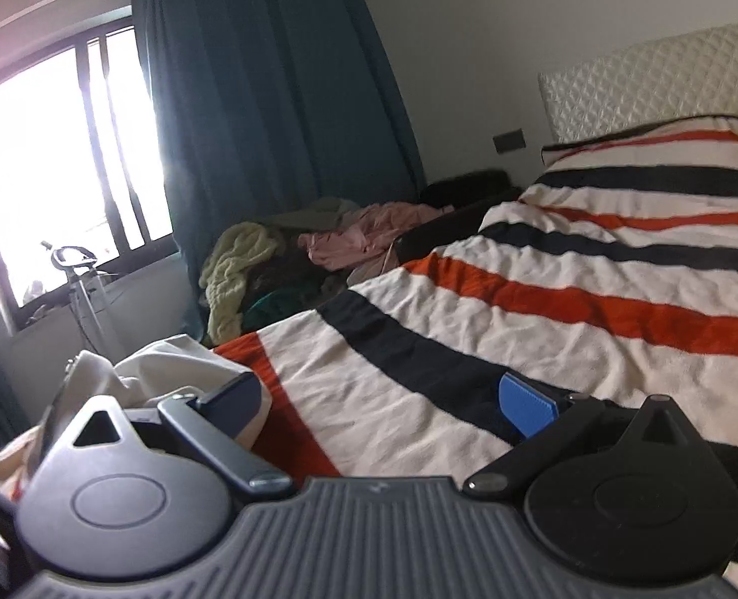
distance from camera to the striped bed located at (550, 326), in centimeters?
41.4
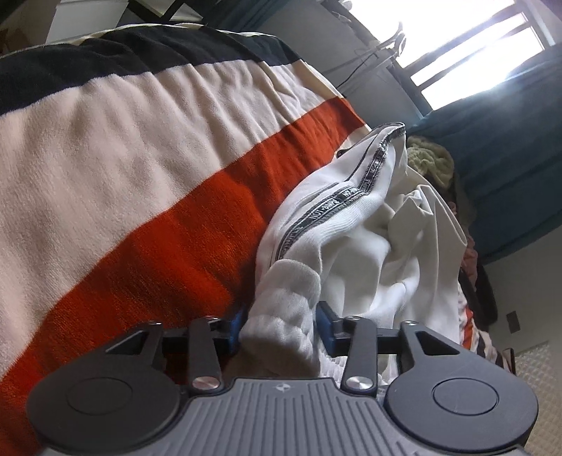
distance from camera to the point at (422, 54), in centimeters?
126.1
